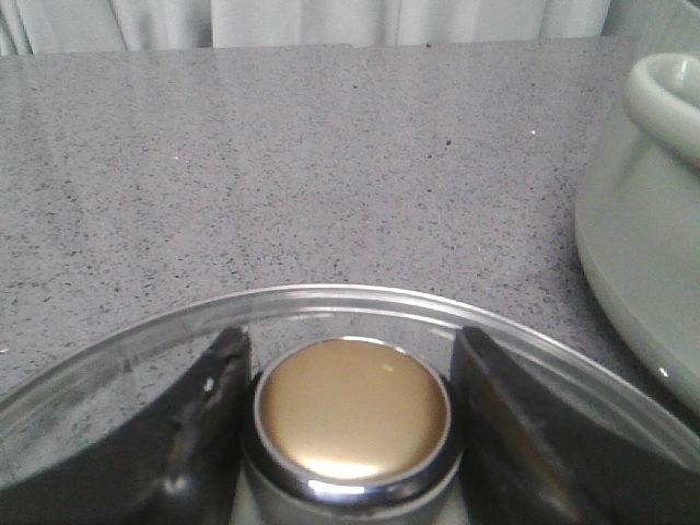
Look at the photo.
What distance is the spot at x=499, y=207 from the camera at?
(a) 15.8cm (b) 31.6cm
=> (b)
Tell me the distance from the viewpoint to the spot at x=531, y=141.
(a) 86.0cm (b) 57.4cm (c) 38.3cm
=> (c)
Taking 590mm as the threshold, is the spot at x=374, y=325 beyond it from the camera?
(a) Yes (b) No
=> (b)
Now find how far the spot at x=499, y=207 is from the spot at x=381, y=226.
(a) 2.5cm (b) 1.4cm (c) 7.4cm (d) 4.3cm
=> (c)
